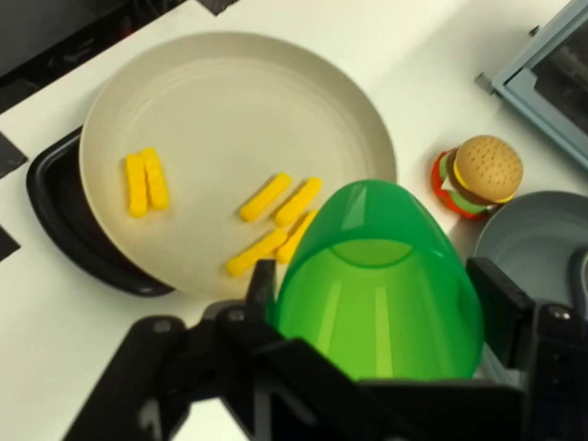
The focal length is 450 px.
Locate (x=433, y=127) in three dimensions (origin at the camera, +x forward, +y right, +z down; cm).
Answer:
(49.1, 15.1, -10.1)

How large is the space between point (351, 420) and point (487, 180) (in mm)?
385

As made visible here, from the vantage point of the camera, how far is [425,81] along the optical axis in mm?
514

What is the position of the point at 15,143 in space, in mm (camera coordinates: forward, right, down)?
(366, -230, -64)

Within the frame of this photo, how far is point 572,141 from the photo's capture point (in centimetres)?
50.3

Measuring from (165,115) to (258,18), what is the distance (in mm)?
175

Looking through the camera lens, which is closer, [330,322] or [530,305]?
[530,305]

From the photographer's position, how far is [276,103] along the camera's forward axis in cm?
42.3

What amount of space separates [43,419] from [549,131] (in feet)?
1.81

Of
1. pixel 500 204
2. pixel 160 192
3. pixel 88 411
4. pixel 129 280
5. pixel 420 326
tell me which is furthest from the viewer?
pixel 500 204

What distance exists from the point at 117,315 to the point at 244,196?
137mm

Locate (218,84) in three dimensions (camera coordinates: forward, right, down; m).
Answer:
(0.412, -0.069, -0.125)

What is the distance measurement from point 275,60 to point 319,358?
36.9 cm

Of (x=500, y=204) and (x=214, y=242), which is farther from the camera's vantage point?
(x=500, y=204)

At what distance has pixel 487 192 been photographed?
0.42 meters

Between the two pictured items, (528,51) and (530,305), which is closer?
(530,305)

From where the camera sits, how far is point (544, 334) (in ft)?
0.35

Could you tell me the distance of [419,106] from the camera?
49.7 cm

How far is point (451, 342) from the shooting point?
0.543 ft

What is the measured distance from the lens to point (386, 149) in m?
0.40

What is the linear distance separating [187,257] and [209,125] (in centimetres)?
12.6

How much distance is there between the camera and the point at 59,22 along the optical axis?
1.381 ft

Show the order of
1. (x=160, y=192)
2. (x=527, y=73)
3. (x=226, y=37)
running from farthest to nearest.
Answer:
(x=527, y=73) → (x=226, y=37) → (x=160, y=192)
